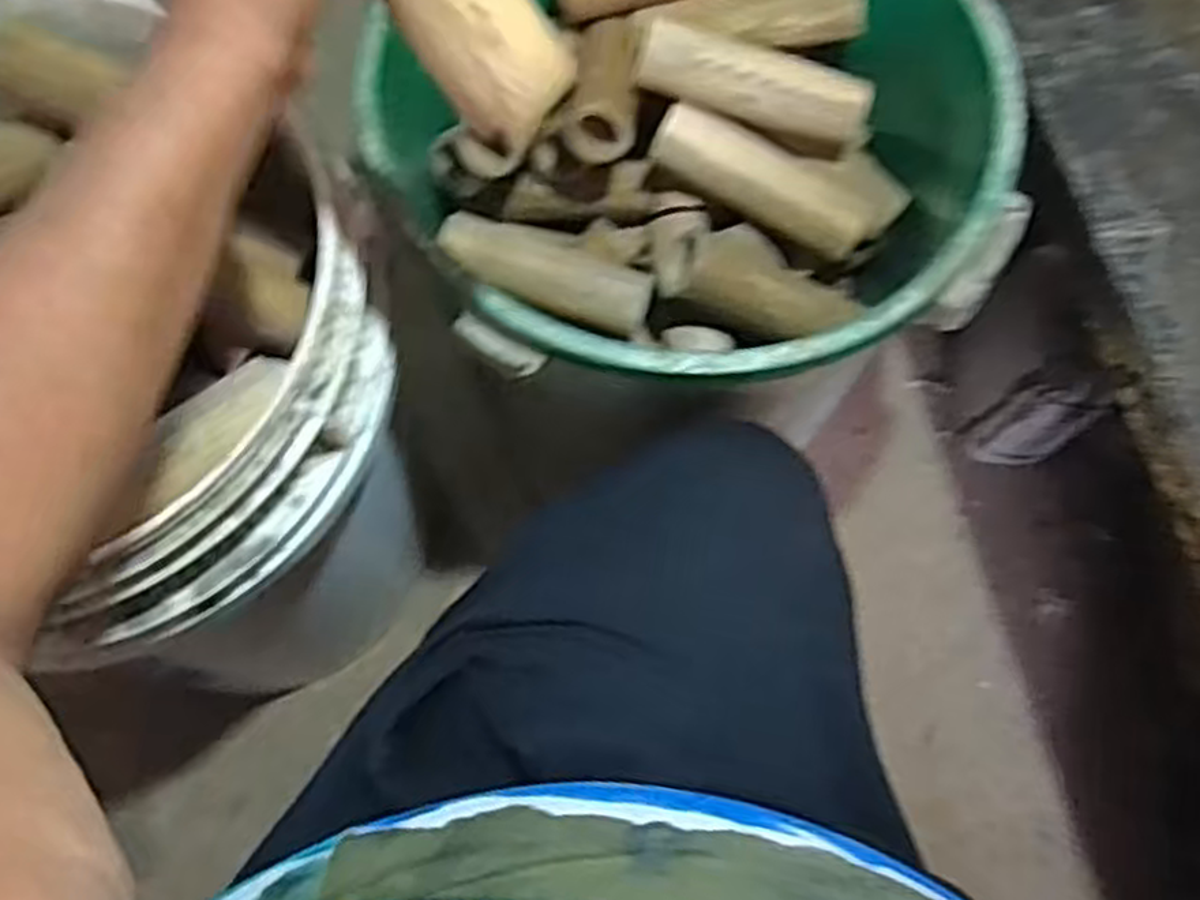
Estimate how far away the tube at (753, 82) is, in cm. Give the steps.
Opposite edges: (638, 50), (869, 117)
Actual span ≈ 18.6 cm
Span in pixels = √((869 - 638)² + (117 - 50)²) = 241 px
Focal length ≈ 1000 px
Depth = focal length × actual span / span in pixels = 1000 × 18.6 / 241 = 77.2 cm
